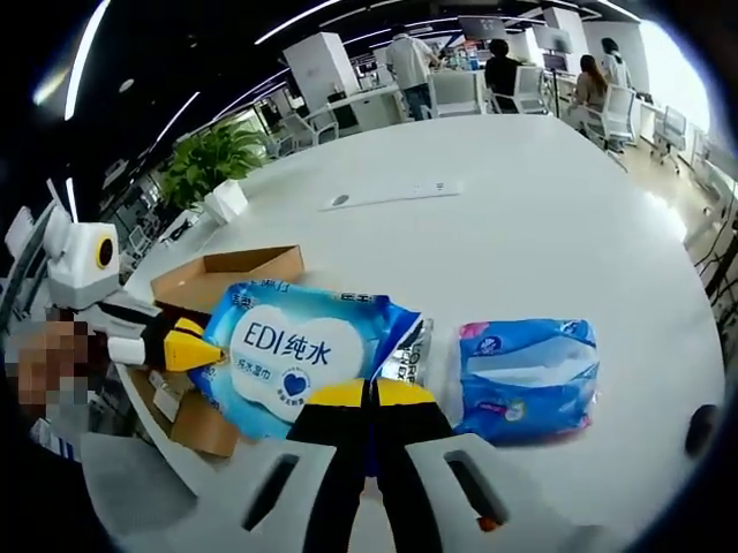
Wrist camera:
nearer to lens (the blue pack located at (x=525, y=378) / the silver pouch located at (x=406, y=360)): The blue pack
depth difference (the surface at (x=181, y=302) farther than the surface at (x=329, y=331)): 14.4 centimetres
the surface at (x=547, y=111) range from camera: 155.7 centimetres
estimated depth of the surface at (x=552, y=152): 40.2 centimetres
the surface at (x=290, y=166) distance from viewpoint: 89.8 centimetres
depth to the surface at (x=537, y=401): 11.2 centimetres
